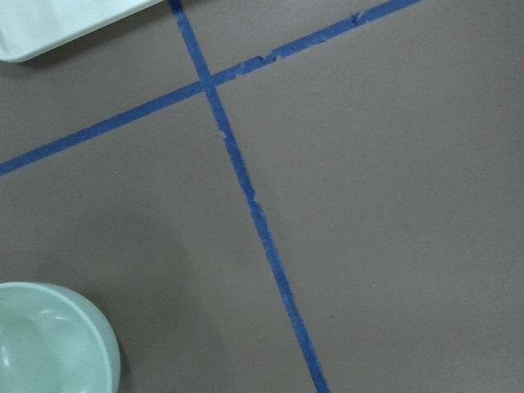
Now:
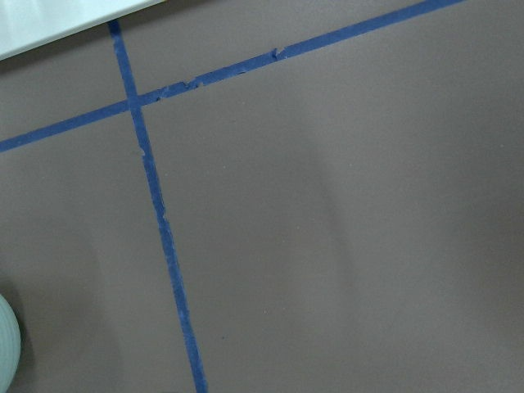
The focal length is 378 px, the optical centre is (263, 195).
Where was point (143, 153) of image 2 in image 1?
[224, 136]
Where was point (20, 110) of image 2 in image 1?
[80, 102]
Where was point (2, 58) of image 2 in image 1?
[53, 47]
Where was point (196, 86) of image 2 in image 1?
[274, 59]
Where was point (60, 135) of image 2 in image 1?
[129, 125]
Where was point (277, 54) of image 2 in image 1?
[358, 19]
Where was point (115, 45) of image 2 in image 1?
[179, 23]
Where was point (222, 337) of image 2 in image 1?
[331, 317]
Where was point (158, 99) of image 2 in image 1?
[234, 77]
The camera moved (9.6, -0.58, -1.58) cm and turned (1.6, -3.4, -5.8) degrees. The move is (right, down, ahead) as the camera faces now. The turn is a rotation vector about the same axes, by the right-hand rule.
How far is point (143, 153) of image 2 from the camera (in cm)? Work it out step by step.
Match in image 1: (224, 136)
Lens distortion: small
Corrected for the turn = (224, 136) rotated by (-1.6, 3.4, 5.8) degrees = (252, 144)
Disparity in x = 252 − 143 = 109 px
Pixels from centre = 252 − 263 = -11 px
Depth = (focal length × move right − pixels from centre × move ahead) / disparity = (378 × 9.6 − (-11) × (-1.58)) / 109 = (3628.8 − 17.38) / 109 = 3611.42 / 109 = 33.1 cm
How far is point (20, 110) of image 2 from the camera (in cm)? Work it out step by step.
Match in image 1: (80, 102)
Lens distortion: small
Corrected for the turn = (80, 102) rotated by (-1.6, 3.4, 5.8) degrees = (117, 99)
Disparity in x = 117 − 20 = 97 px
Pixels from centre = 117 − 263 = -146 px
Depth = (focal length × move right − pixels from centre × move ahead) / disparity = (378 × 9.6 − (-146) × (-1.58)) / 97 = (3628.8 − 230.68) / 97 = 3398.12 / 97 = 35.0 cm
